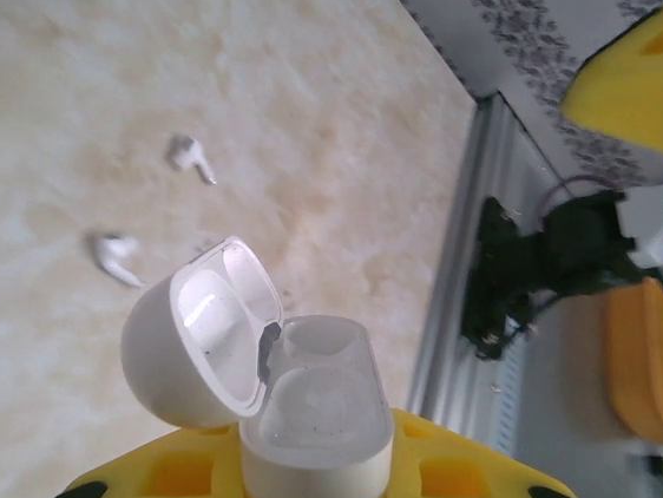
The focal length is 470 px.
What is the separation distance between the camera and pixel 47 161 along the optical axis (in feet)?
0.808

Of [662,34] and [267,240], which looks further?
[267,240]

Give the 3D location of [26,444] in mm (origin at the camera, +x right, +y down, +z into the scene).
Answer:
(-142, 91, 205)

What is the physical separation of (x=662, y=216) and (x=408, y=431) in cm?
42.1

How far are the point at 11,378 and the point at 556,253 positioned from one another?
44.3cm

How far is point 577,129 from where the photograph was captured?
2.333 feet

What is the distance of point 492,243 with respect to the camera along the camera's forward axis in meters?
0.537

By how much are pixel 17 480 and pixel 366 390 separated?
0.214 m

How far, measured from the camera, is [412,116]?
1.696ft

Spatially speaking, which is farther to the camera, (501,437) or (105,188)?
(501,437)

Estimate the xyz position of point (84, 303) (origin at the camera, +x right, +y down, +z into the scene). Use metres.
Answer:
(-0.131, 0.029, 0.239)

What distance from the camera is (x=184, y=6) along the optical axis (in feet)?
1.116

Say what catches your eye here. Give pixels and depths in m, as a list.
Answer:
- white charging case (315,410): 0.066 m

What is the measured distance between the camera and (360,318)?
0.377 metres

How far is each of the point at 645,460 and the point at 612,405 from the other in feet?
0.443

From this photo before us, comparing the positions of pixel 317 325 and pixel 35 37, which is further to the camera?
pixel 35 37

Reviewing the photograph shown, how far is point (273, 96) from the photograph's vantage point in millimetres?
378

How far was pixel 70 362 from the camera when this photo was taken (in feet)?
0.745
